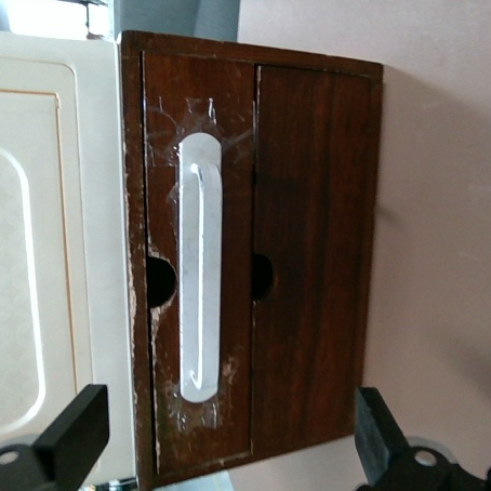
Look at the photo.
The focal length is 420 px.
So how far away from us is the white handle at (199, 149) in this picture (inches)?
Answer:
11.7 in.
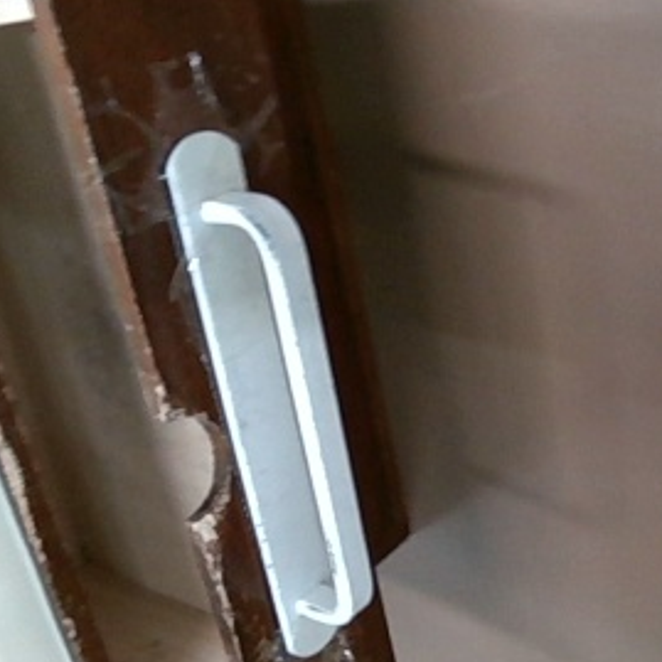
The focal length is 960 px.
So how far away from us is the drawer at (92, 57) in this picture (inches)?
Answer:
11.3 in.
